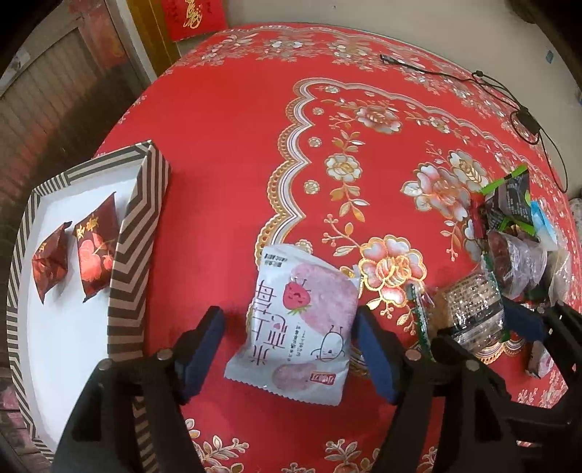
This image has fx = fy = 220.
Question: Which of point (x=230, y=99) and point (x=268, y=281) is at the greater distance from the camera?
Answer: point (x=230, y=99)

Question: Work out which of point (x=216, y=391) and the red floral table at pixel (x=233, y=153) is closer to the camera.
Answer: point (x=216, y=391)

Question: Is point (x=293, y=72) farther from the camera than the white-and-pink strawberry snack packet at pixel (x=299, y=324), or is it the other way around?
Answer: point (x=293, y=72)

